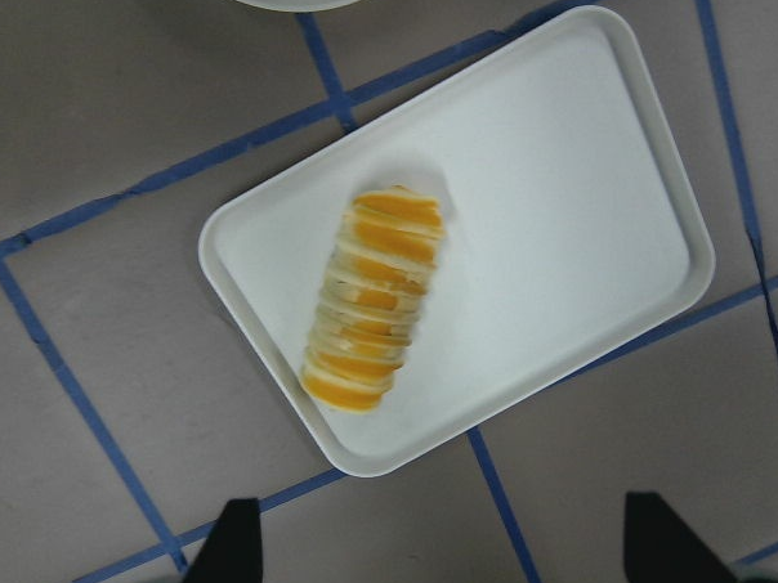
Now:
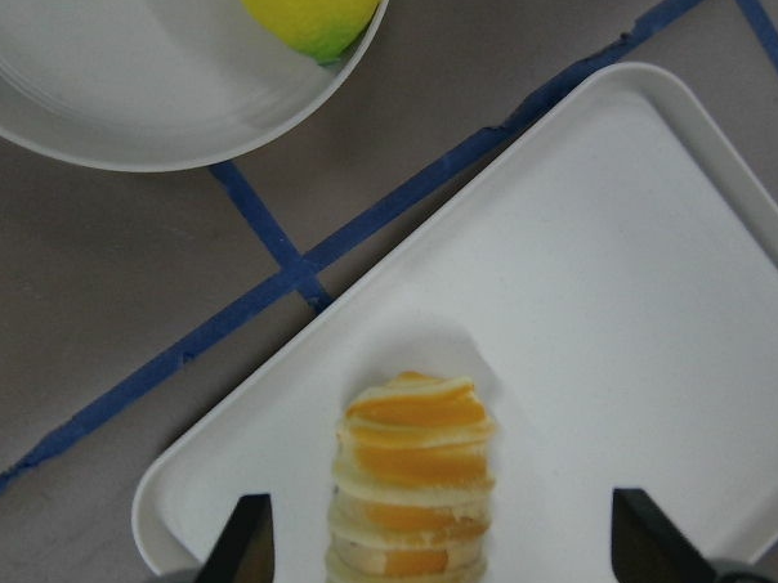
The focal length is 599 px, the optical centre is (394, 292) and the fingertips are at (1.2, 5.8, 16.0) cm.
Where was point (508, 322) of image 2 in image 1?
[471, 170]
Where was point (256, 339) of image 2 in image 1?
[302, 142]
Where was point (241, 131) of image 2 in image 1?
out of view
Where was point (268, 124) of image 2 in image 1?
out of view
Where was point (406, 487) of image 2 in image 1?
[381, 251]
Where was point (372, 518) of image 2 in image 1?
[356, 266]
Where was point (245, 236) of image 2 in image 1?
[310, 69]
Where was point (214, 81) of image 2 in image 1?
out of view
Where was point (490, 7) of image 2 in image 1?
out of view
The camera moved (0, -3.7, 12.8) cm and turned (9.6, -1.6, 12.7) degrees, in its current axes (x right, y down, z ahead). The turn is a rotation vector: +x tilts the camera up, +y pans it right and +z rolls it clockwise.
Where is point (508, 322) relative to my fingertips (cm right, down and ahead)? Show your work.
In image 1: (471, 170)
Lens distortion: small
Corrected for the turn = (471, 170) rotated by (-9.6, 1.6, -12.7) degrees = (469, 256)
Parallax in y = 256 - 322 = -66 px
Pixels from centre = 256 - 292 = -36 px
Depth = (focal length × move down - pixels from centre × move ahead) / parallax = (599 × (-3.7) - (-36) × 12.8) / (-66) = (-2216.3 - (-460.8)) / (-66) = -1755.5 / (-66) = 26.6 cm
Right of the camera = (x - centre x) × depth / focal length = (508 - 394) × 26.6 / 599 = 5.1 cm
Down from the camera = (y - centre y) × depth / focal length = (322 - 292) × 26.6 / 599 = 1.3 cm
From the fingertips = (right, down, depth) - fingertips = (5.1, 1.3, 26.6) - (1.2, 5.8, 16.0) = (3.9, -4.5, 10.6) cm
Between the fingers? no
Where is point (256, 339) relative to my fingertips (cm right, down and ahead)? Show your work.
In image 1: (302, 142)
Lens distortion: small
Corrected for the turn = (302, 142) rotated by (-9.6, 1.6, -12.7) degrees = (302, 266)
Parallax in y = 266 - 339 = -73 px
Pixels from centre = 266 - 292 = -26 px
Depth = (focal length × move down - pixels from centre × move ahead) / parallax = (599 × (-3.7) - (-26) × 12.8) / (-73) = (-2216.3 - (-332.8)) / (-73) = -1883.5 / (-73) = 25.8 cm
Right of the camera = (x - centre x) × depth / focal length = (256 - 394) × 25.8 / 599 = -5.9 cm
Down from the camera = (y - centre y) × depth / focal length = (339 - 292) × 25.8 / 599 = 2.0 cm
From the fingertips = (right, down, depth) - fingertips = (-5.9, 2.0, 25.8) - (1.2, 5.8, 16.0) = (-7.1, -3.8, 9.8) cm
Between the fingers? no
